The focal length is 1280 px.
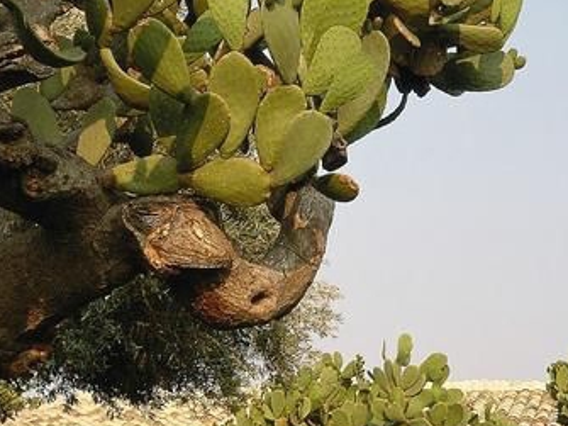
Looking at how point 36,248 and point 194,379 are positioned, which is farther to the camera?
point 194,379

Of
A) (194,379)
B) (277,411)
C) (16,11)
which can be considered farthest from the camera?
(277,411)

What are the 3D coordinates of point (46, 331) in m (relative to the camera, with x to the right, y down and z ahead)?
(-0.79, 0.40, 4.29)

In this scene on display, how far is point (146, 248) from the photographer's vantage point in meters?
3.79

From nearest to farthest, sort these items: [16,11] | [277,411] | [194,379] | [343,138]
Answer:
[16,11]
[343,138]
[194,379]
[277,411]

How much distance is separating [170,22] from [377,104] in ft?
2.70

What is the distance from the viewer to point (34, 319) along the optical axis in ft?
13.7

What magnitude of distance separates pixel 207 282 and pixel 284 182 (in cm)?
40

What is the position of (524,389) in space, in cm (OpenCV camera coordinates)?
(444, 325, 2336)

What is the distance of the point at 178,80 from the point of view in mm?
3636

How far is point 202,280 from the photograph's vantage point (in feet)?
12.8

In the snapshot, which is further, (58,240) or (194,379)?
(194,379)

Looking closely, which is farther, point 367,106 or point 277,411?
point 277,411

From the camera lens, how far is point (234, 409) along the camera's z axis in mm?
13863

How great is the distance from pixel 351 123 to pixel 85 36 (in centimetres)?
93

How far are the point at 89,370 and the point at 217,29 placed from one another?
6.82 m

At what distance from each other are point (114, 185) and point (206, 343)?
6.90 m

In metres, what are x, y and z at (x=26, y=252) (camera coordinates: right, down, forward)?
(-0.83, 0.13, 4.17)

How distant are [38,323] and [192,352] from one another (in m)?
6.68

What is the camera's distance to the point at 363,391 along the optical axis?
15907mm

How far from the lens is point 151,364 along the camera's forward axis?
10.7 meters

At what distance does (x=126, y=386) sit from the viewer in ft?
35.6

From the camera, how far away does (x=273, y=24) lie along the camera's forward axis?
4025 mm
